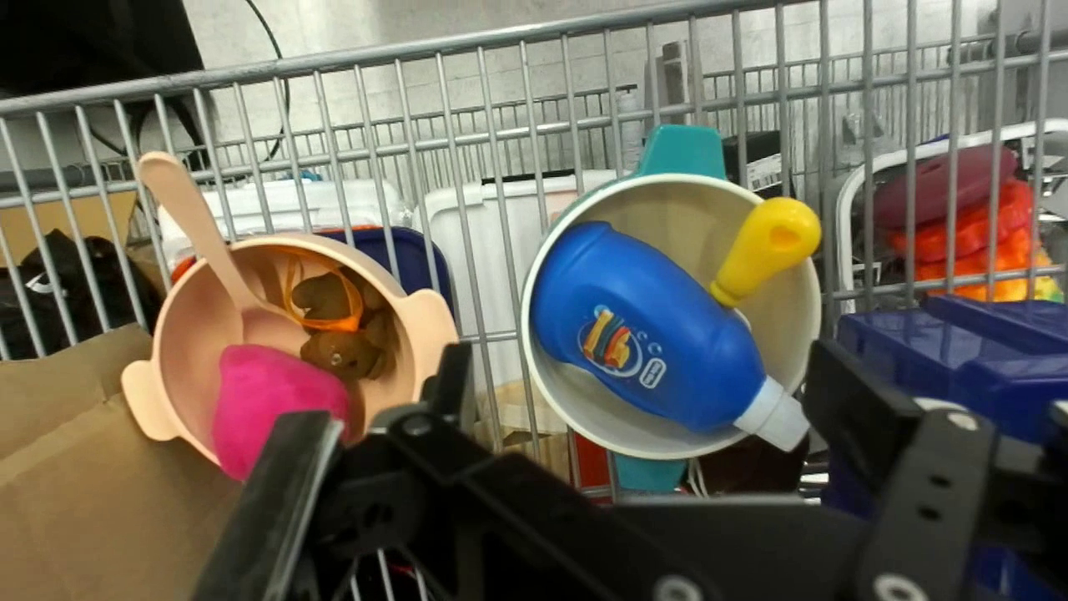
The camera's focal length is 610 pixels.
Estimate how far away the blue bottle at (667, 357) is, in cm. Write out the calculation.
Real span ≈ 5.7 cm
Endpoints: (639, 407), (707, 291)
Apparent span = sqrt((707 - 639)^2 + (407 - 291)^2) = 134 px
Depth = focal length * real span / apparent span = 610 * 5.7 / 134 = 25.9 cm
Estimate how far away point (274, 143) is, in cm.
100.1
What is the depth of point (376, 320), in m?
0.284
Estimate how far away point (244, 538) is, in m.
0.083
